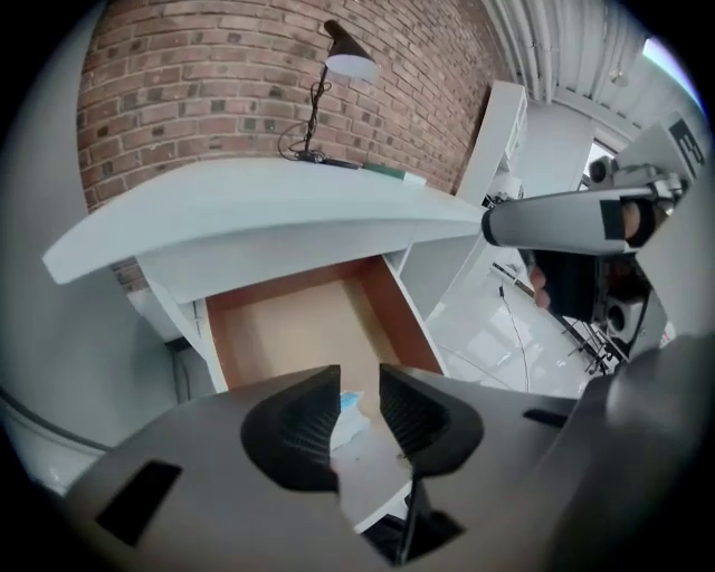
**Tell me the distance from the viewpoint to the drawer located at 298,330. Use inches. Number only. If something is missing from the image, reply "unknown".**
10.4

**What is the true 3D distance from the spot at pixel 246,259 to the spot at pixel 240,274, in inches? Number only.**
0.6

**The spot at pixel 354,240 is how far from the camera, in inches? Number only.**
7.1

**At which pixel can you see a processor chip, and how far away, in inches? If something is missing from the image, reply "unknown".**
unknown

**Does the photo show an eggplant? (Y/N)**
N.

